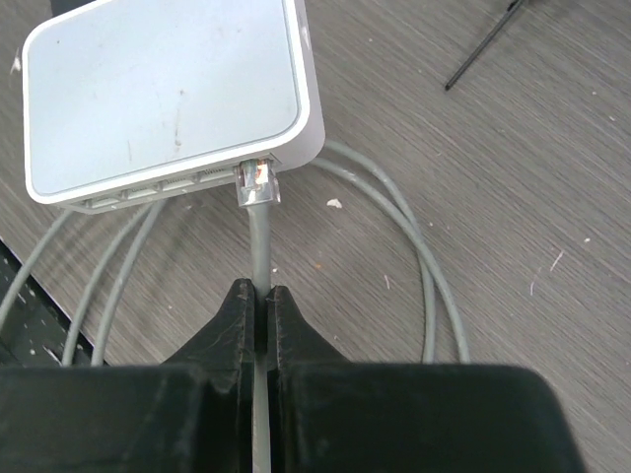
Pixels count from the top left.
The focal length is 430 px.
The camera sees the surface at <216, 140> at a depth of 122 mm.
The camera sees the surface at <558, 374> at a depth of 288 mm.
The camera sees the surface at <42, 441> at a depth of 29 mm.
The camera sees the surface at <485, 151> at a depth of 315 mm.
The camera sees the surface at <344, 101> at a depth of 319 mm.
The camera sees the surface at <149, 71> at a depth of 130 mm.
